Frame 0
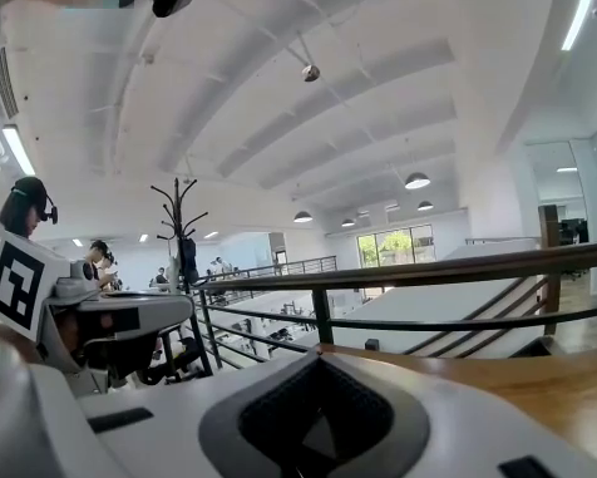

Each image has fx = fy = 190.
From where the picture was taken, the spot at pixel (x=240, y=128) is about 3.88 m away.
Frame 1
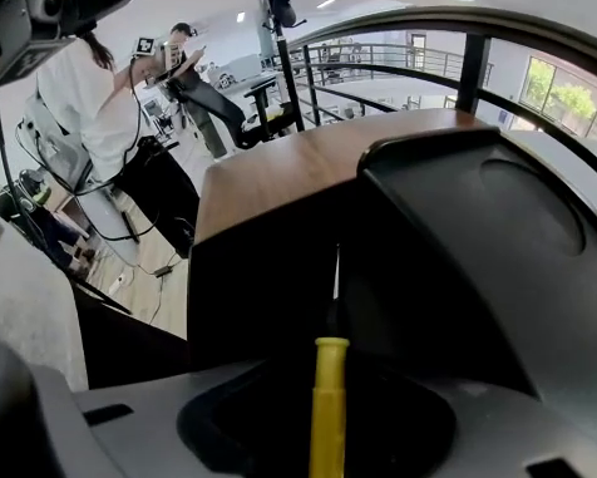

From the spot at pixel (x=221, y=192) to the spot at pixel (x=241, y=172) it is 0.05 m.
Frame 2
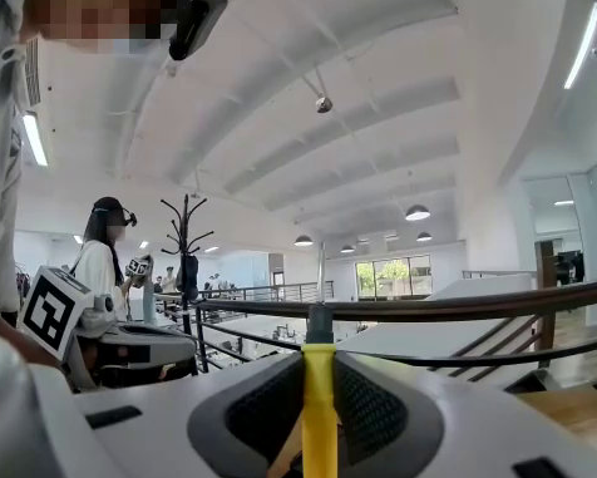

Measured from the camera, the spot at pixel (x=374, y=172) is 4.63 m away.
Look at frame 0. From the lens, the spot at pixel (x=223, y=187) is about 5.98 m away.
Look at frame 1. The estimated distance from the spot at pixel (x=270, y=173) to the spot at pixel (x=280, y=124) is 1.50 m.
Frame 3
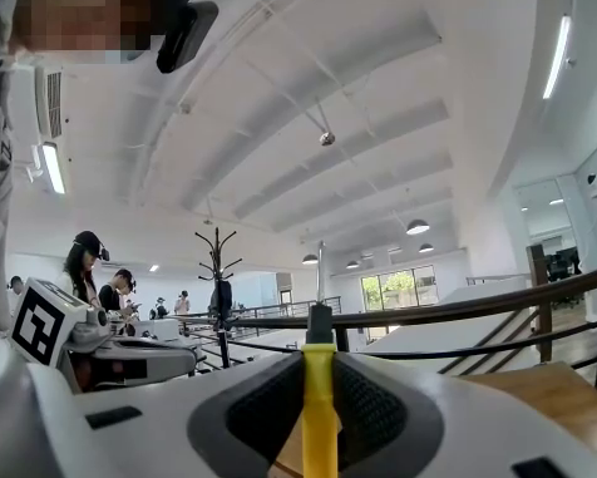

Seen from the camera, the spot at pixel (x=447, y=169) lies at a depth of 3.78 m.
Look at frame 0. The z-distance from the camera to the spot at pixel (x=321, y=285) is 0.85 m.
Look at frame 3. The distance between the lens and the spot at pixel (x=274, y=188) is 5.03 m.
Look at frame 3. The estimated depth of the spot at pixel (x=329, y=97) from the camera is 2.38 m.
